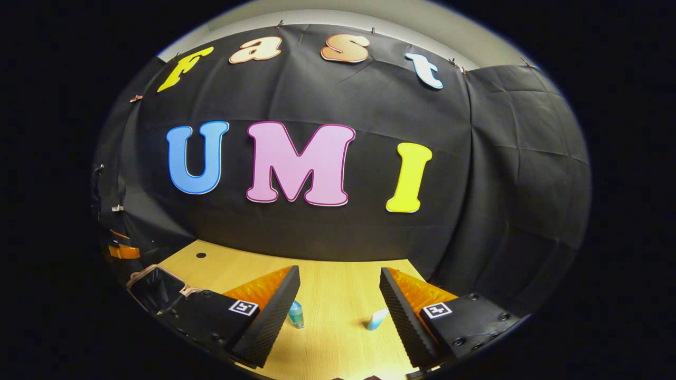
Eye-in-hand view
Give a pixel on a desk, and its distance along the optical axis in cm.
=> (338, 275), 59.7 centimeters
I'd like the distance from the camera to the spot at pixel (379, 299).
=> 46.1 centimeters.
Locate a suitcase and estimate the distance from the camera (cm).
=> Can't see any suitcase.
